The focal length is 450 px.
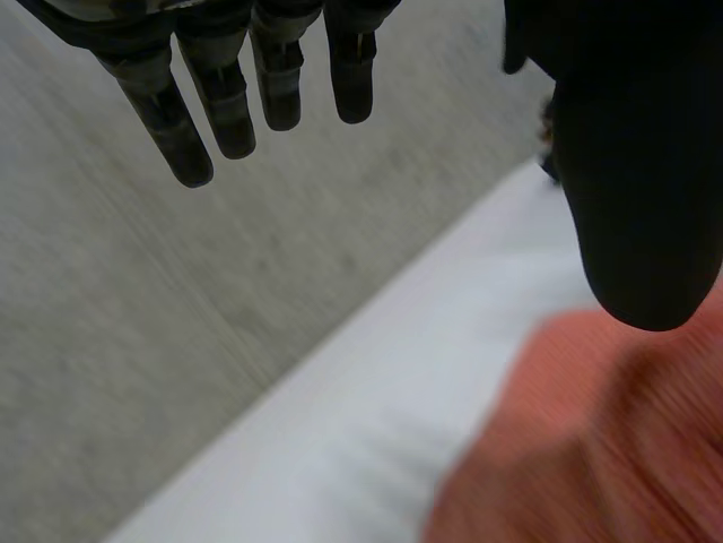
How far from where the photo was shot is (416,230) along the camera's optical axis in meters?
0.767

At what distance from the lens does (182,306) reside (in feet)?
1.934

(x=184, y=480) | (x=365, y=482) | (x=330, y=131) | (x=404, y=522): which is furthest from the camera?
(x=330, y=131)

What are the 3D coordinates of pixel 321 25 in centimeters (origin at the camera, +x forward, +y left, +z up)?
(71.1, 6.7, 40.3)

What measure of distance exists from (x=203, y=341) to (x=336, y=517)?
14.31 inches

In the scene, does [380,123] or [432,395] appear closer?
[432,395]

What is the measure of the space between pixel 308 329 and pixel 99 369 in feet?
0.903

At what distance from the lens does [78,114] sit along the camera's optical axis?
550 mm

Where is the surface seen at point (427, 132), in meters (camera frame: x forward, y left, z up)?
(0.793, -0.116, 0.255)

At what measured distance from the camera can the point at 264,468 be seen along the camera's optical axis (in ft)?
1.417

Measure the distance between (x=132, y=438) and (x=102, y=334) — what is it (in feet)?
0.446

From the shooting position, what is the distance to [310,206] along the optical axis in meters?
0.682

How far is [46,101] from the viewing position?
535mm

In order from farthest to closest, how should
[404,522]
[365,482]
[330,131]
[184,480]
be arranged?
[330,131] > [184,480] > [365,482] > [404,522]

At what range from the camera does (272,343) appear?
2.104ft

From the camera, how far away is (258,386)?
627 mm

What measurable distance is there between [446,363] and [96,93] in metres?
0.544

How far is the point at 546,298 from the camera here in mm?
385

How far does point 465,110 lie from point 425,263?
334 mm

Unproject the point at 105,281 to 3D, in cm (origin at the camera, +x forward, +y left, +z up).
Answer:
(55.1, 32.1, -0.7)

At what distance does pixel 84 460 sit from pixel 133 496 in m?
0.074

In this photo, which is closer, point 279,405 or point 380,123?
point 279,405

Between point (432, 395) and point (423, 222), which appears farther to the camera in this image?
point (423, 222)
